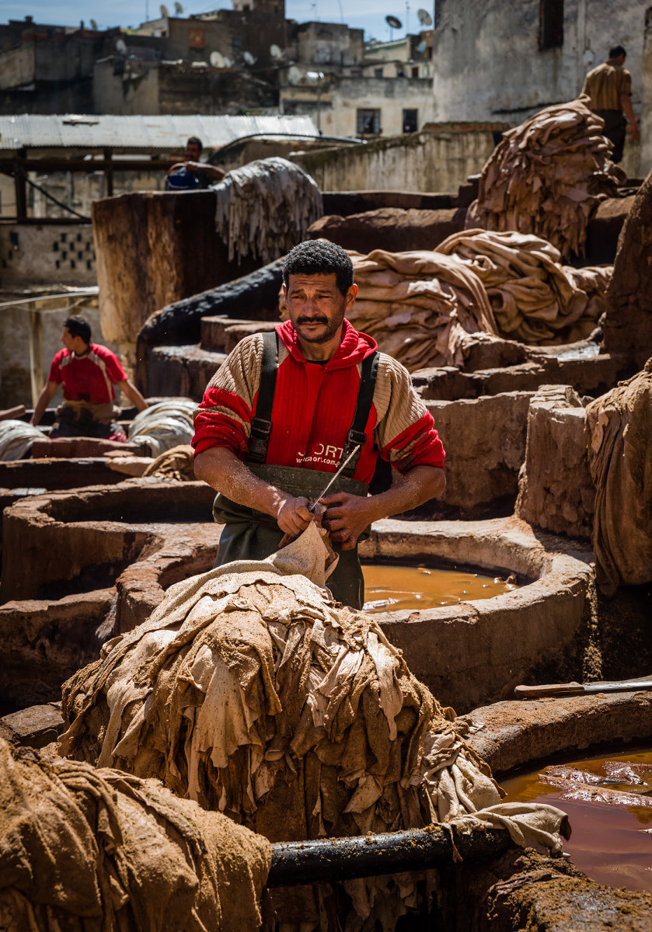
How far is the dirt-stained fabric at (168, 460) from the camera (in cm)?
732.0
